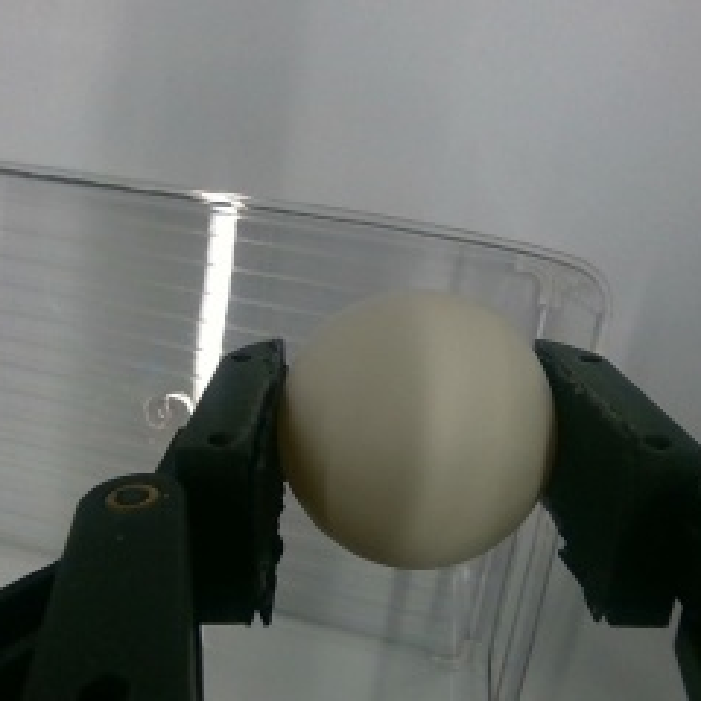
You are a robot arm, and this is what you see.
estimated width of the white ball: 0.038m
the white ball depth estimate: 0.082m
